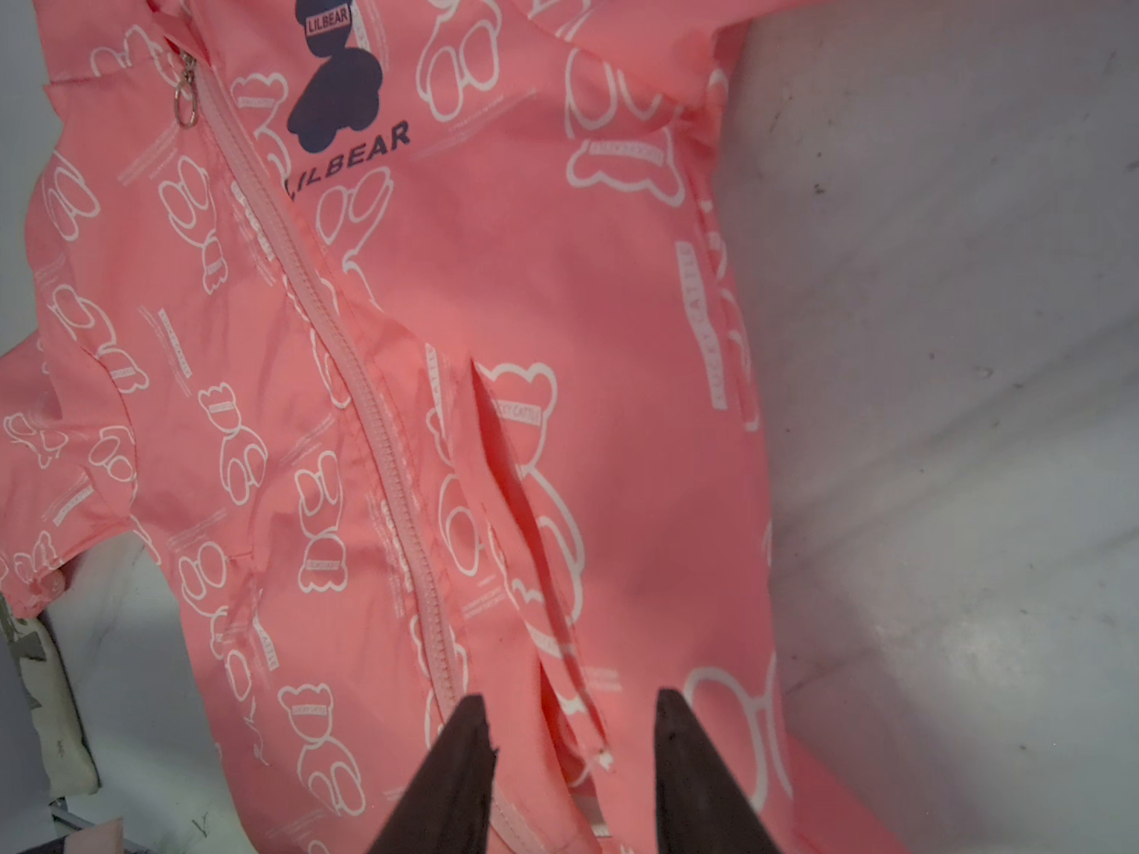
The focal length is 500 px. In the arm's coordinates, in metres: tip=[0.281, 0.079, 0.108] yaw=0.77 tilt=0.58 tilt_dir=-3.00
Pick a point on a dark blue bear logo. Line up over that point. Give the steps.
Dark blue bear logo: at (338, 100)
Going straight down, the gripper lands at: (618, 662)
Error right in the image ~ -0.135 m
Error up in the image ~ 0.158 m
Image right, in the arm's axes = (cos(yaw), sin(yaw)) = (cos(0.77), sin(0.77)) = (0.718, 0.696)
Image up, in the arm's axes = (-sin(yaw), cos(yaw)) = (-0.696, 0.718)
Move = error right * image right + error up * image up = -0.135 * (0.718, 0.696) + 0.158 * (-0.696, 0.718) = (-0.207, 0.019) m
Goal = tip + move = (0.281, 0.079) + (-0.207, 0.019) = (0.074, 0.098) m
Length of the move = sqrt((-0.207)**2 + 0.019**2) = 0.208 m
Lined up to begin with (within 0.02 m)? 0.208 >= 0.02, so no
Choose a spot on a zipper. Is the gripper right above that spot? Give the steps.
Zipper: at (199, 82)
Going straight down, the gripper lands at: (618, 662)
Error right in the image ~ -0.232 m
Error up in the image ~ 0.187 m
Image right, in the arm's axes = (cos(yaw), sin(yaw)) = (cos(0.77), sin(0.77)) = (0.718, 0.696)
Image up, in the arm's axes = (-sin(yaw), cos(yaw)) = (-0.696, 0.718)
Move = error right * image right + error up * image up = -0.232 * (0.718, 0.696) + 0.187 * (-0.696, 0.718) = (-0.297, -0.027) m
Goal = tip + move = (0.281, 0.079) + (-0.297, -0.027) = (-0.016, 0.052) m
Length of the move = sqrt((-0.297)**2 + (-0.027)**2) = 0.298 m
Lined up (within 0.02 m)? 0.298 >= 0.02, so no
